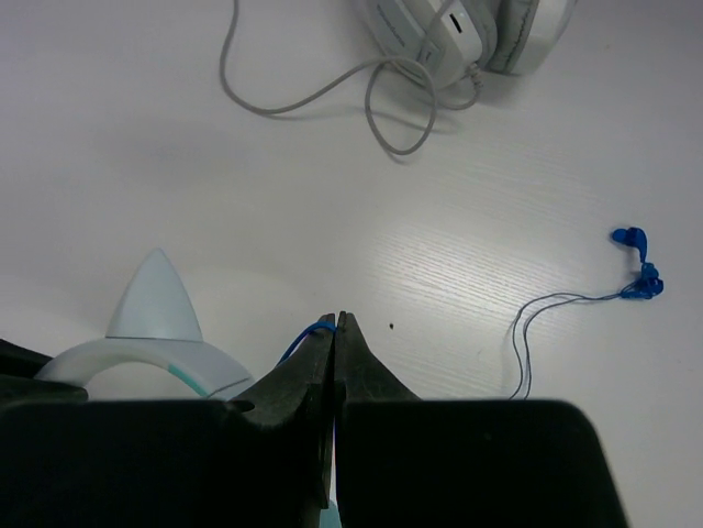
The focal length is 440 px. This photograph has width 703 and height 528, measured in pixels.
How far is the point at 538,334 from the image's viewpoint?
1.124 ft

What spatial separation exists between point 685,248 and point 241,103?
0.401m

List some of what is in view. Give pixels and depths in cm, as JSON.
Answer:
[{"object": "grey headphones", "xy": [467, 26], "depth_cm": 31.1}, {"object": "plug", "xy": [650, 285], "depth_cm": 34.2}]

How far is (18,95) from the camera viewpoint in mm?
391

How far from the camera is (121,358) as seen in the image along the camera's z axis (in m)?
0.196

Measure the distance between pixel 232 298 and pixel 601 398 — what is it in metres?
0.299

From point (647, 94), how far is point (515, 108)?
0.123 meters

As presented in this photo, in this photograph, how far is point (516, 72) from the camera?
0.368m

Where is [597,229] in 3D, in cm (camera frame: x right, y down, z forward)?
(20.4, -3.2, 36.2)

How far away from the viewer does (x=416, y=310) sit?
0.347 metres

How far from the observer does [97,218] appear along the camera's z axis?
1.196 feet

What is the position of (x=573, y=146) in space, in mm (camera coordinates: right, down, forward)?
(193, -106, 379)

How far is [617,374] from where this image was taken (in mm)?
336

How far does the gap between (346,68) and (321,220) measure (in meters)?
0.148

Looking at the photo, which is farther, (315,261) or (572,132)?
(572,132)

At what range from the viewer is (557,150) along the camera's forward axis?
378 mm

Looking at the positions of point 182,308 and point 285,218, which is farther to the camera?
point 285,218

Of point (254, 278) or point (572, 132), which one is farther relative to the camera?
point (572, 132)
